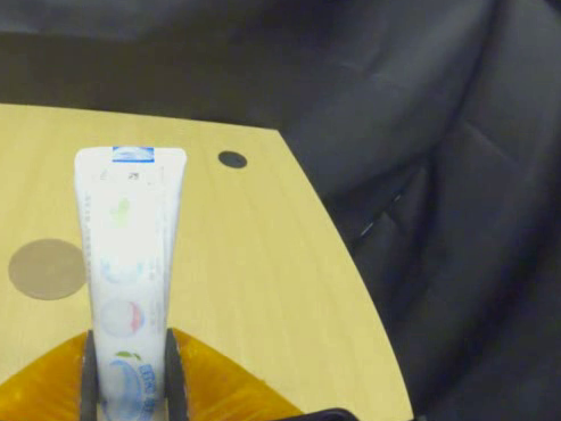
1. Tell me the distance from the camera to the spot at pixel <234, 155>. [inches]
Somewhere near 26.4 inches.
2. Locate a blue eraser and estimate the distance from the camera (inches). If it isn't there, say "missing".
missing
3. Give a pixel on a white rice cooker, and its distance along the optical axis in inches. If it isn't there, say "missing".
missing
4. What's the z-distance of the spot at pixel <451, 204> from the camera? [inches]
It's 31.8 inches away.
5. Where in the image can you see a coaster? If it isn't there, say "missing".
<46, 269>
6. Locate the toothpaste and estimate the distance from the camera (inches). If it isn't there, say "missing".
<129, 266>, 4.1 inches
